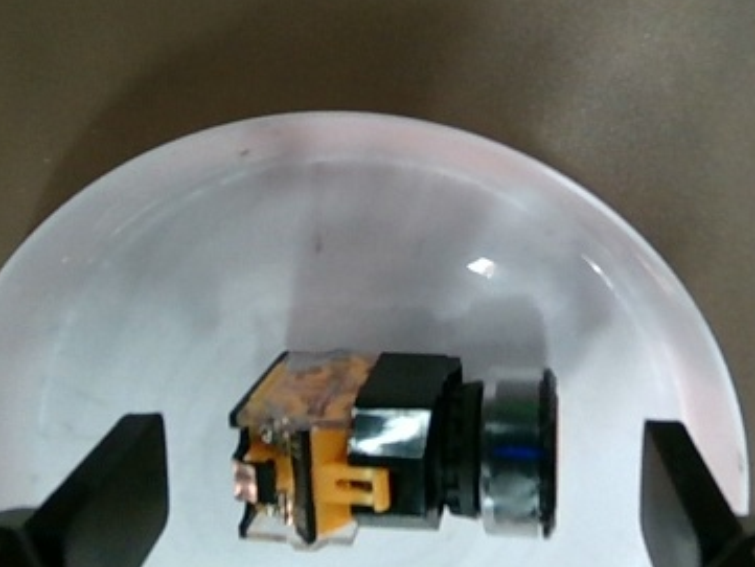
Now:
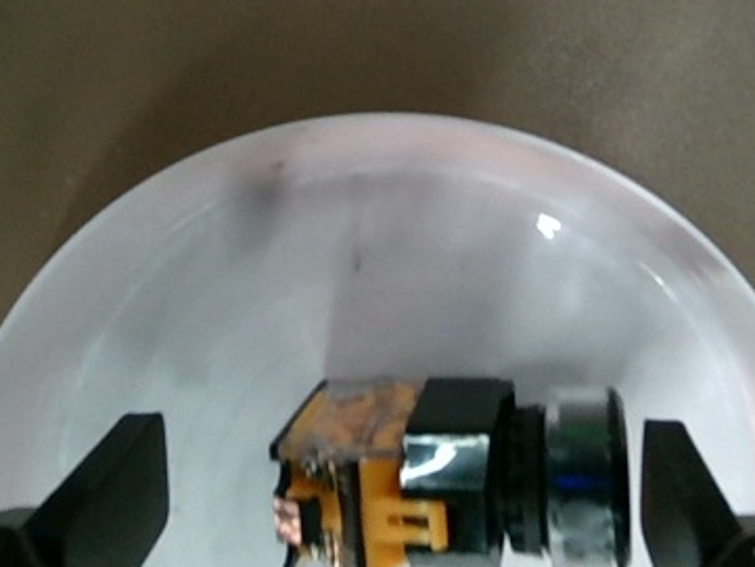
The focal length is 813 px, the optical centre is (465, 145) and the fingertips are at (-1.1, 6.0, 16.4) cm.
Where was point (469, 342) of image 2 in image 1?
[420, 320]
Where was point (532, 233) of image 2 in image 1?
[482, 223]
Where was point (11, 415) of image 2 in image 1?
out of view
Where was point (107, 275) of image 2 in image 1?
[83, 251]
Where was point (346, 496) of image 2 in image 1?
[298, 461]
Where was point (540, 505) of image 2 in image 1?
[474, 473]
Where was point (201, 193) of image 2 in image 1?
[172, 177]
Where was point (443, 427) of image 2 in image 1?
[389, 402]
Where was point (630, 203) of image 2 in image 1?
[573, 201]
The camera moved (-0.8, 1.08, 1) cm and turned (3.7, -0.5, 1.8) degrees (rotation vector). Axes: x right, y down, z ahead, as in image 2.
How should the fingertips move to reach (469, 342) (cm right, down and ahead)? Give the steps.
In image 1: (420, 320)
Lens distortion: small
With the camera's turn undone = (420, 320) rotated by (-3.7, 0.5, -1.8) degrees = (433, 377)
Disparity in x = 433 − 469 = -36 px
Pixels from centre = 433 − 465 = -32 px
Depth = (focal length × move right − pixels from centre × move ahead) / disparity = (813 × (-0.8) − (-32) × 1) / (-36) = (-650.4 − (-32)) / (-36) = -618.4 / (-36) = 17.2 cm
Right of the camera = (x − centre x) × depth / focal length = (469 − 465) × 17.2 / 813 = 0.1 cm
Down from the camera = (y − centre y) × depth / focal length = (342 − 145) × 17.2 / 813 = 4.2 cm
Offset = (right, down, depth) − fingertips = (0.1, 4.2, 17.2) − (-1.1, 6.0, 16.4) = (1.2, -1.8, 0.8) cm
Between the fingers? maybe
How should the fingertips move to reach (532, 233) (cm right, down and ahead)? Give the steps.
In image 1: (482, 223)
Lens distortion: small
With the camera's turn undone = (482, 223) rotated by (-3.7, 0.5, -1.8) degrees = (493, 276)
Disparity in y = 276 − 233 = 43 px
Pixels from centre = 276 − 145 = 131 px
Depth = (focal length × move down − pixels from centre × move ahead) / disparity = (813 × 1.08 − 131 × 1) / 43 = (878.04 − 131) / 43 = 747.04 / 43 = 17.4 cm
Right of the camera = (x − centre x) × depth / focal length = (532 − 465) × 17.4 / 813 = 1.4 cm
Down from the camera = (y − centre y) × depth / focal length = (233 − 145) × 17.4 / 813 = 1.9 cm
Offset = (right, down, depth) − fingertips = (1.4, 1.9, 17.4) − (-1.1, 6.0, 16.4) = (2.5, -4.1, 1.0) cm
Between the fingers? no
